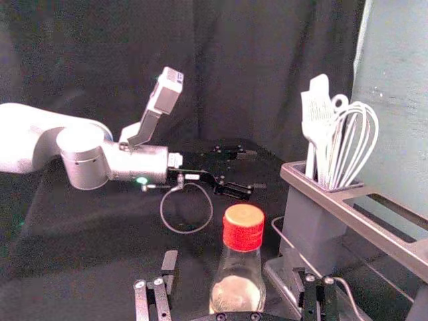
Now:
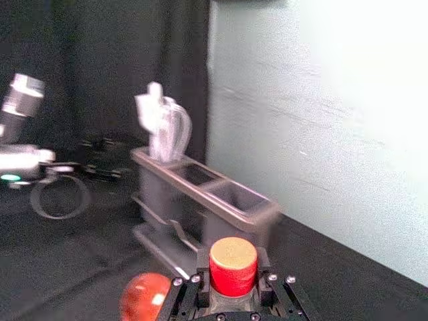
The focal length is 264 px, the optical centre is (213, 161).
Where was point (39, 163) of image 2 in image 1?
[168, 167]
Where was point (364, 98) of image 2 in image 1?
out of view
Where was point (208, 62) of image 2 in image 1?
[354, 60]
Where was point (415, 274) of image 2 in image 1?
out of view
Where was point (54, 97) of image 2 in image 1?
[184, 100]
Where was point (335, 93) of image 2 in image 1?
out of view
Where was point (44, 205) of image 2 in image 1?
[167, 214]
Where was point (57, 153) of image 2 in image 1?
[184, 158]
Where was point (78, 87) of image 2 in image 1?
[207, 89]
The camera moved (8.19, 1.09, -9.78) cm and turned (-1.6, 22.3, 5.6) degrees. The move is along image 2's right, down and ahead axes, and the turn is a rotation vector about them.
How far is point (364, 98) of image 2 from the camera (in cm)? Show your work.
Same point in image 1: out of view, so can't triangulate
Depth by eye ≈ 68.3 cm
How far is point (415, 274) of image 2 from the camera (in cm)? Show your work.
Same point in image 1: out of view, so can't triangulate
Depth by eye ≈ 69.4 cm
